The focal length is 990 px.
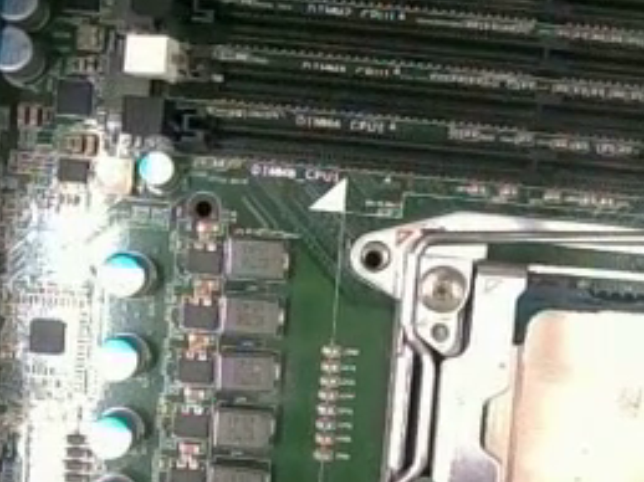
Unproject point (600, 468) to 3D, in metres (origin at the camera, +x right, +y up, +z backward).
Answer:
(0.052, -0.042, -0.177)

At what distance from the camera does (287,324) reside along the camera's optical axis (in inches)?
7.33

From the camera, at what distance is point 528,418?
0.178 m

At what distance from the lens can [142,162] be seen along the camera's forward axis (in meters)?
0.179

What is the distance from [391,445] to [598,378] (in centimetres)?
4.0

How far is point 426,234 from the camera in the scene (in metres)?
0.184

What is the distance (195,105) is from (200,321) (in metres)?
0.040

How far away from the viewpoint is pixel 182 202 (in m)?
0.188

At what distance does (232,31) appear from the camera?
0.604 feet

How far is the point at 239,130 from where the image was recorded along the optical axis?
184mm

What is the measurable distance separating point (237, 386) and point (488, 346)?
47 mm

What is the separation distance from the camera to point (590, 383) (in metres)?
0.177

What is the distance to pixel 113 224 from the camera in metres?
0.187

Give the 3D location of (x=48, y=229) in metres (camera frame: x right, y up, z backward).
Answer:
(-0.051, 0.002, -0.188)

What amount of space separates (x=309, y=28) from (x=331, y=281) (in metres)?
0.047

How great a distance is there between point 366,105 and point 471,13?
0.086 ft

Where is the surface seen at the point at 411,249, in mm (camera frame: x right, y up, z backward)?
(17, -2, -184)
